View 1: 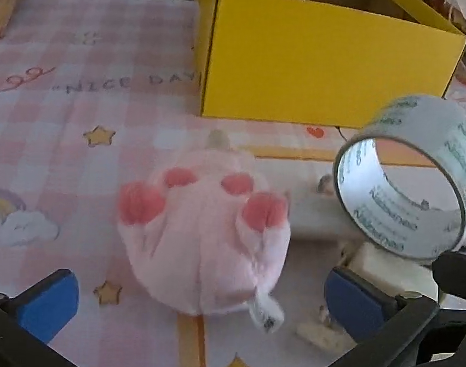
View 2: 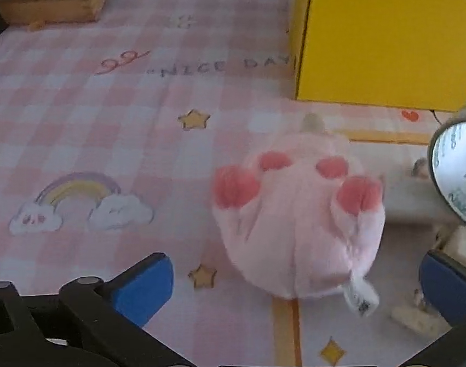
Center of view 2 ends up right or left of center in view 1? left
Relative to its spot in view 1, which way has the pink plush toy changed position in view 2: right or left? right
